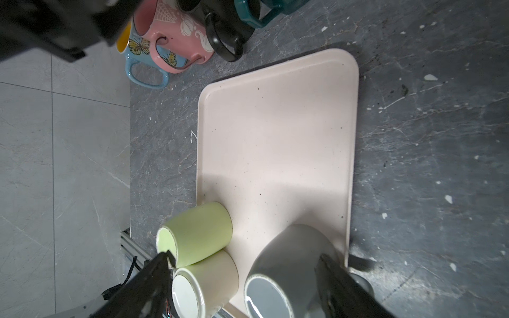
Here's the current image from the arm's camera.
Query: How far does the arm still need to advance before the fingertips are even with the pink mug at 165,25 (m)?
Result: about 0.26 m
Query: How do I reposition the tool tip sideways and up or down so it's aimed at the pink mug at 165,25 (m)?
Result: 0.11 m left and 0.13 m up
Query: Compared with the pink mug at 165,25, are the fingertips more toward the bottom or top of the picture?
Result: bottom
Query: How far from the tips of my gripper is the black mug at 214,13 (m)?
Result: about 0.27 m
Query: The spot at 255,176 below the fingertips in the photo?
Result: no
